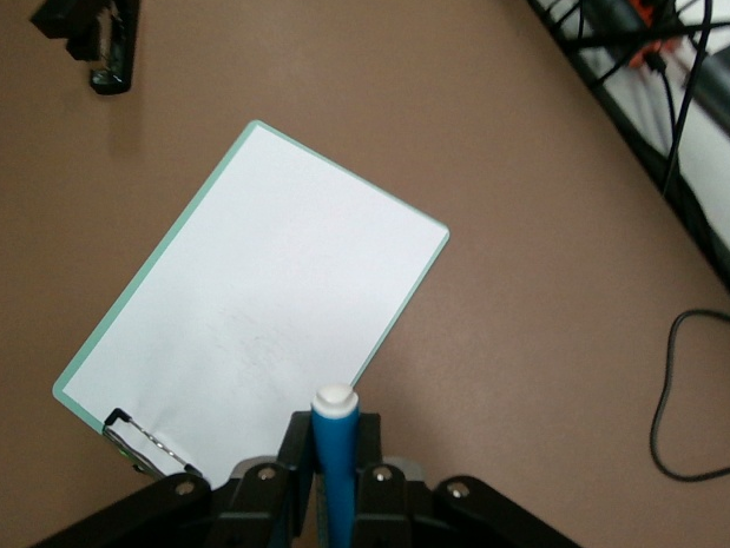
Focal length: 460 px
Seen from the camera, the spot at pixel x=35, y=45 lies at a depth of 49.3 cm.
The range from the camera to the spot at pixel x=466, y=113 is 42.4 cm.
From the lens, the spot at pixel x=666, y=301 is about 36.7 cm away.
Between the spot at pixel x=283, y=466 and the spot at pixel x=591, y=352, the nearer to the camera turns out to be the spot at pixel x=283, y=466.
